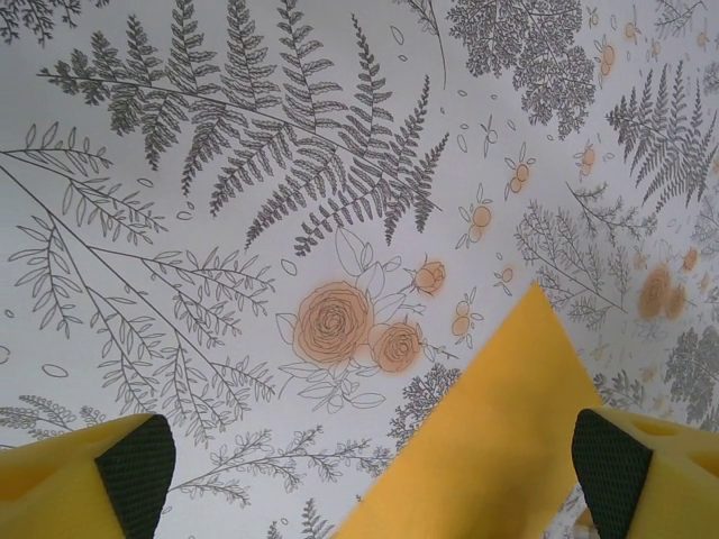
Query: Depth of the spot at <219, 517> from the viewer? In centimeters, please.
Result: 19.3 cm
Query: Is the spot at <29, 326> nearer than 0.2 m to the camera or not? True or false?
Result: true
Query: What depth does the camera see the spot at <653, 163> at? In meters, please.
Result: 0.310 m
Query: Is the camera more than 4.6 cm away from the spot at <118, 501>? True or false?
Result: true
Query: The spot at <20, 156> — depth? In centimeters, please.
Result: 13.2 cm
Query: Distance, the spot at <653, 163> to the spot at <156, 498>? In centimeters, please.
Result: 35.6 cm
